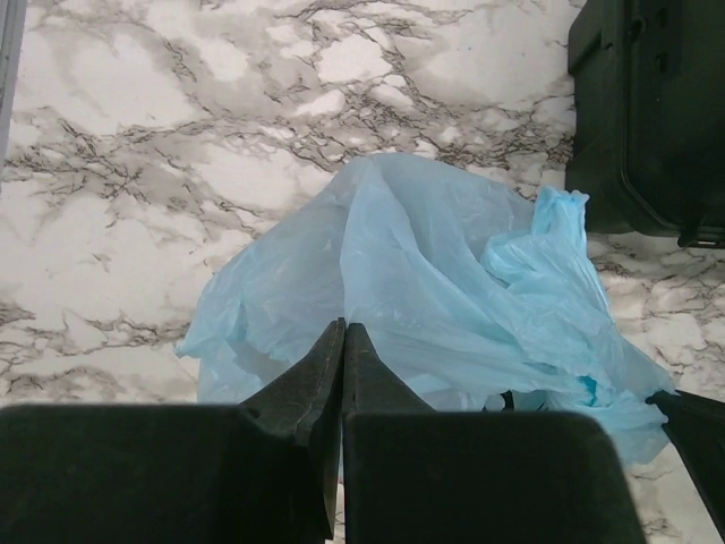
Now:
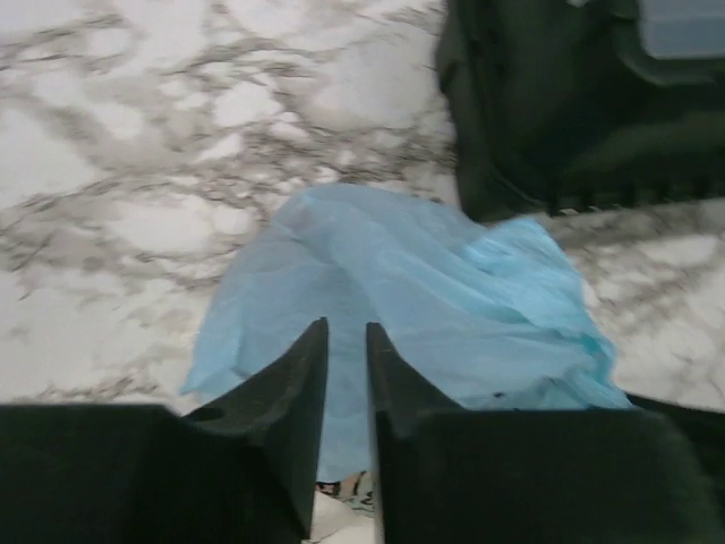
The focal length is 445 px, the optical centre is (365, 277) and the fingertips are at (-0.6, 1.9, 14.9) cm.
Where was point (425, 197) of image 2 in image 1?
[525, 192]
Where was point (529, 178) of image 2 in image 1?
[667, 196]
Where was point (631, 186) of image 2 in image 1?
out of view
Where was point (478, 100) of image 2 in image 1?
[622, 92]
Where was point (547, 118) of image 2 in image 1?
[717, 128]
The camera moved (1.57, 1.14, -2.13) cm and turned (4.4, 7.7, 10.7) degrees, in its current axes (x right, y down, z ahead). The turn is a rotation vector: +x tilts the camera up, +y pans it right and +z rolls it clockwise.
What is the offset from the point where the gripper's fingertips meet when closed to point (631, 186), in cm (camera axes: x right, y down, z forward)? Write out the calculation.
Match in image 1: out of view, so can't triangulate
Depth by eye ≈ 27.5 cm
Right of the camera ≈ 16.6 cm
Down from the camera ≈ -5.7 cm
Offset = (right, down, depth) − fingertips = (16.6, -5.7, 27.5) − (-0.6, 1.9, 14.9) = (17.2, -7.6, 12.6) cm
Between the fingers? no
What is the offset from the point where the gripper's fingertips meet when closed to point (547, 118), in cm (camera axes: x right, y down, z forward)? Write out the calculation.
Match in image 1: (717, 128)
Lens distortion: small
Without the rotation = (717, 128) rotated by (-4.4, -7.7, -10.7) degrees = (596, 125)
Shift in x = 596 − 547 = 49 px
Pixels from centre = 596 − 365 = 231 px
Depth = (focal length × move right − pixels from centre × move ahead) / shift = (445 × 1.57 − 231 × (-2.13)) / 49 = (698.65 − (-492.03)) / 49 = 1190.68 / 49 = 24.3 cm
Right of the camera = (x − centre x) × depth / focal length = (547 − 365) × 24.3 / 445 = 9.9 cm
Down from the camera = (y − centre y) × depth / focal length = (118 − 277) × 24.3 / 445 = -8.7 cm
Offset = (right, down, depth) − fingertips = (9.9, -8.7, 24.3) − (-0.6, 1.9, 14.9) = (10.5, -10.6, 9.4) cm
Between the fingers? no
